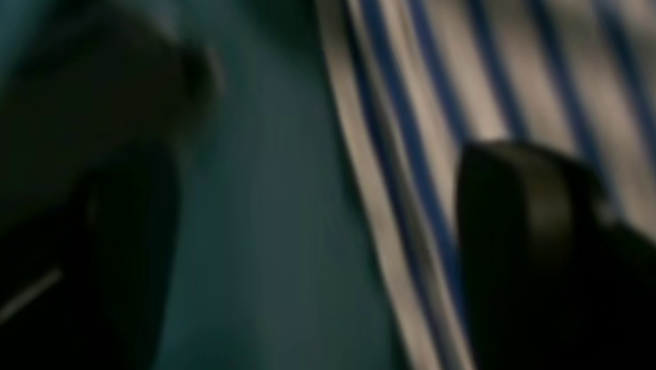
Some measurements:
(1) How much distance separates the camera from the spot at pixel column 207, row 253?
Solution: About 19.0 centimeters from the camera.
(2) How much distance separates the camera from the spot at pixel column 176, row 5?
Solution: About 20.5 centimeters from the camera.
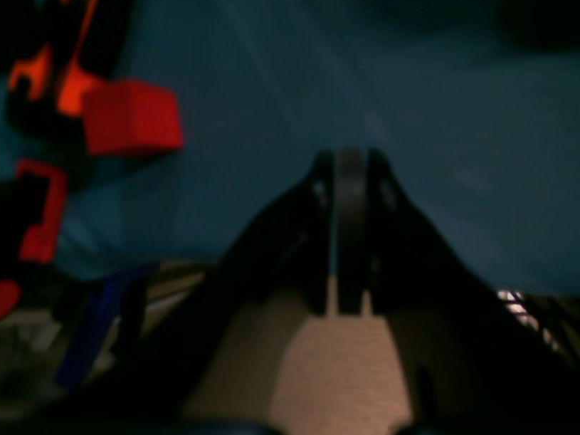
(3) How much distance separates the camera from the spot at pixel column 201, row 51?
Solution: About 20.6 centimeters from the camera.
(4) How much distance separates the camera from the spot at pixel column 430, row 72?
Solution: About 16.2 centimeters from the camera.
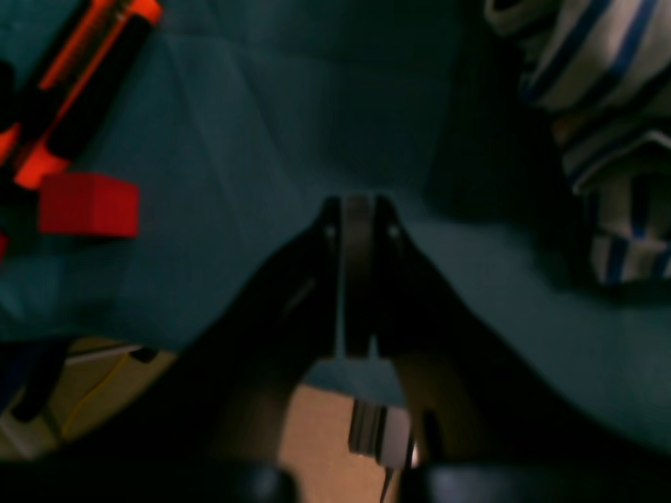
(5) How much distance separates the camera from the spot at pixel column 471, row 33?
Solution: About 19.2 centimeters from the camera.
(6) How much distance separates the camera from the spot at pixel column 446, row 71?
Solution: About 19.4 centimeters from the camera.
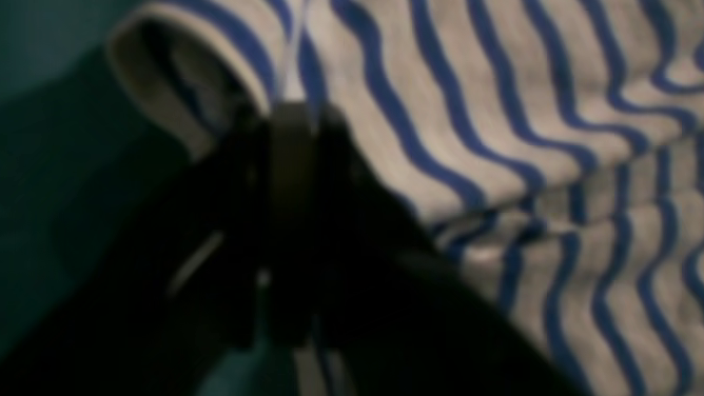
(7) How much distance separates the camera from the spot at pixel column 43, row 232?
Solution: About 15.0 centimeters from the camera.
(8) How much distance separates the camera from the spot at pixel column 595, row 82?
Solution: About 18.1 centimeters from the camera.
